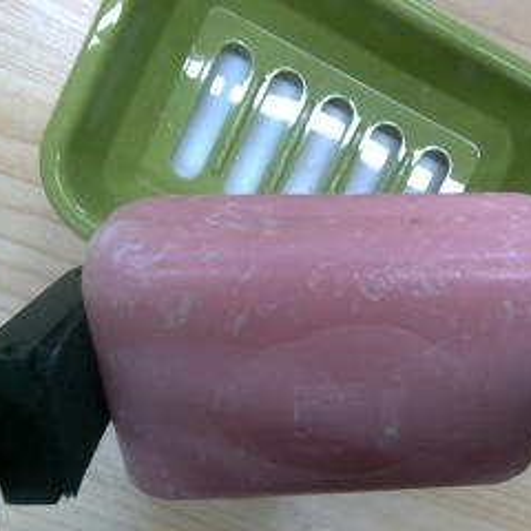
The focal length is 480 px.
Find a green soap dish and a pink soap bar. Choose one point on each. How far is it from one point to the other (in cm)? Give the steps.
Green soap dish: at (235, 96), depth ~ 14.7 cm
Pink soap bar: at (337, 335), depth ~ 6.4 cm
Gap in the image plane ~ 6.6 cm
Depth gap = 14.7 - 6.4 = 8.3 cm
Total distance = sqrt(gap in the image plane**2 + depth gap**2) = sqrt(6.6**2 + 8.3**2) = 10.6 cm
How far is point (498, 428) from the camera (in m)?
0.07
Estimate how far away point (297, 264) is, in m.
0.06
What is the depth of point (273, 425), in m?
0.07
